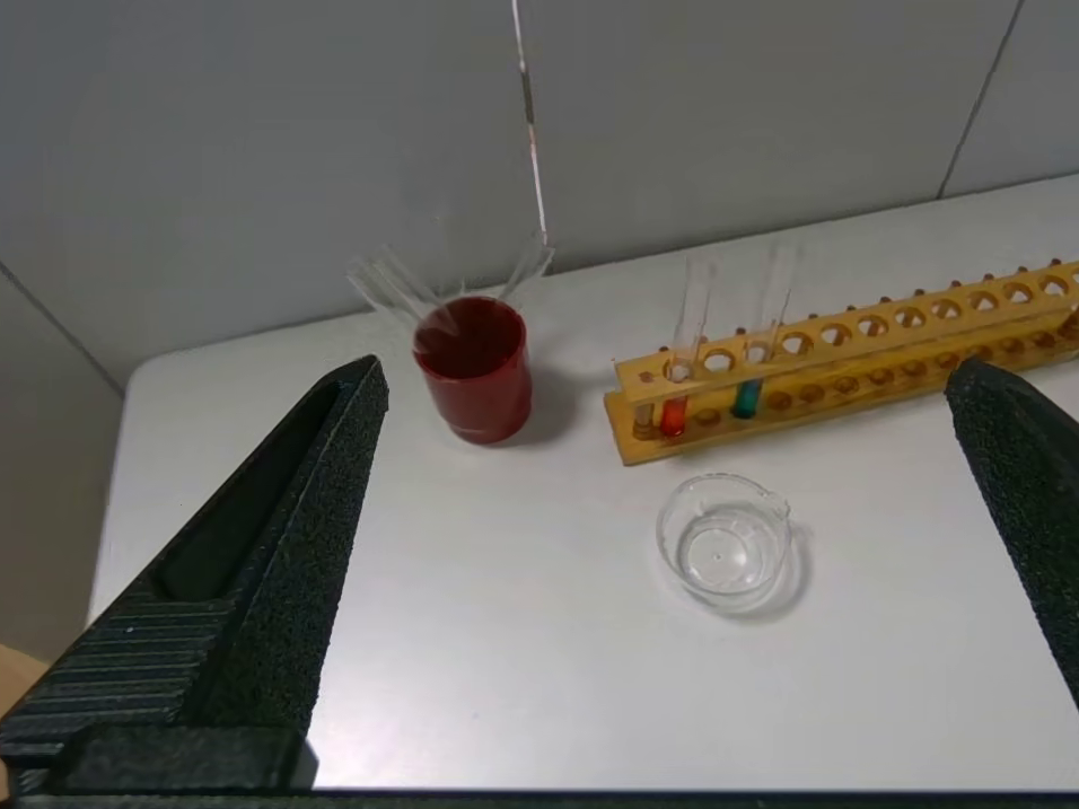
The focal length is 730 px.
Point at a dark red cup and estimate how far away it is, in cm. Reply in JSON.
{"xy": [472, 357], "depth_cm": 56.5}
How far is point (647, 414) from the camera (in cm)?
54.1
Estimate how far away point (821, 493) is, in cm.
54.1
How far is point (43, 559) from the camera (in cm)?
83.9
